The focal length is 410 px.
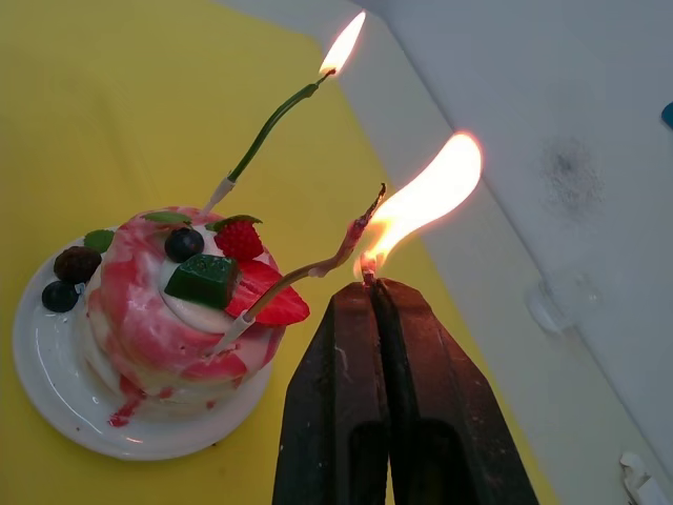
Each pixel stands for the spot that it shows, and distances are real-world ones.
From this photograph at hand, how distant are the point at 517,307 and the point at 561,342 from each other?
0.263 ft

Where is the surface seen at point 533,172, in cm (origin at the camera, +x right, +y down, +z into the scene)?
(31.1, -13.2, 65.3)

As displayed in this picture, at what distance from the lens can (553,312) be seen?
1.780 ft

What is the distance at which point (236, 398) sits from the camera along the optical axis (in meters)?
0.202

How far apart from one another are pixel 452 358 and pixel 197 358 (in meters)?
0.107

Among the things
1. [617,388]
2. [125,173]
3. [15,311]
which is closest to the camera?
[15,311]

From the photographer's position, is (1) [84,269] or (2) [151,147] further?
(2) [151,147]

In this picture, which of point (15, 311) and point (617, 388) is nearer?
point (15, 311)

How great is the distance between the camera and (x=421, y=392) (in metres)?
0.062

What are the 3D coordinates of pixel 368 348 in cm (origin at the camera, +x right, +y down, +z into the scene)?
(0.5, 1.6, 6.9)

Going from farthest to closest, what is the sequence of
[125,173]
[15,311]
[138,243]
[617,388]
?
[617,388], [125,173], [15,311], [138,243]

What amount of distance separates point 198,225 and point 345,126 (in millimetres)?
323

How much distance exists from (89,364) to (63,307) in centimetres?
3.1

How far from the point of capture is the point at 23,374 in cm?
16.2

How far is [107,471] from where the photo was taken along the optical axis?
173 mm

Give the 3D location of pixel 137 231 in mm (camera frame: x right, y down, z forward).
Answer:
(-77, -9, 157)

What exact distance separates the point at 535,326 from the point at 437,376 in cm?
48.5

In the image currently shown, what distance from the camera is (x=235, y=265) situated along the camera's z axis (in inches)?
5.98

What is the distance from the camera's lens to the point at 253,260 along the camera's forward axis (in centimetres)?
16.7

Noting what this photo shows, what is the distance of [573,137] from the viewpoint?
609 millimetres

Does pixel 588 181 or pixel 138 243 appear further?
pixel 588 181

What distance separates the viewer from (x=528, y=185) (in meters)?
0.660

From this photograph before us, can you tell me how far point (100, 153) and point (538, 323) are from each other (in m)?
0.486
